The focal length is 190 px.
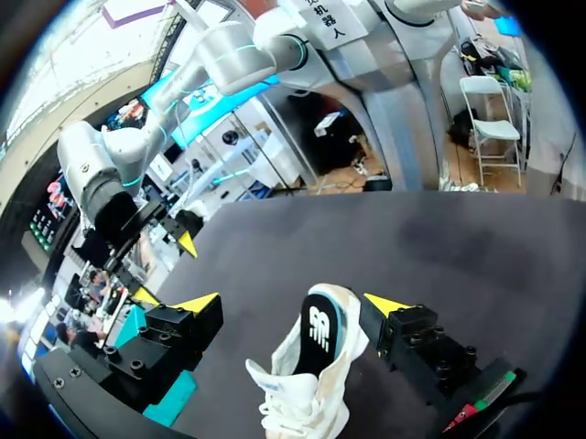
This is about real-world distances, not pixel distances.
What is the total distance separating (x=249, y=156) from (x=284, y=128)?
1533mm

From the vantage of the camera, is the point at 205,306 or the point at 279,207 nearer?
the point at 205,306

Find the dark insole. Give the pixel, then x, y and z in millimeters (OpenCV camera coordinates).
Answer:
(320, 333), at (37, 137, 212)

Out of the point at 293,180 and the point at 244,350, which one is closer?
the point at 244,350

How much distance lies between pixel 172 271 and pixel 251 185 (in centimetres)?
249.8

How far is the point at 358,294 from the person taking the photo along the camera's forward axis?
31.2 centimetres

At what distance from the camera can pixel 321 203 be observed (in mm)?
557

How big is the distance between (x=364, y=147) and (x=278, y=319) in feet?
7.051

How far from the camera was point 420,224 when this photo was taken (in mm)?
328

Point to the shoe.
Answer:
(311, 384)

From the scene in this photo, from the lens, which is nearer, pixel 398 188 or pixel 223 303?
pixel 223 303

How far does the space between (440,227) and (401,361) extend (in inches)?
13.95

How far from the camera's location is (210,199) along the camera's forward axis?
4.335 meters

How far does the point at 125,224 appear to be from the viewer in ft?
0.651

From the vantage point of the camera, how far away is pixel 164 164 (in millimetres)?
4354

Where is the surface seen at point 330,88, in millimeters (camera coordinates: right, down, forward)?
(127, -437, 503)

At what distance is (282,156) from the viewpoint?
200.5cm

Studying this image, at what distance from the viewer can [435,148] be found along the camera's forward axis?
1.787 ft

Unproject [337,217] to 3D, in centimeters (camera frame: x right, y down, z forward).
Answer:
(11.6, -1.7, 48.2)
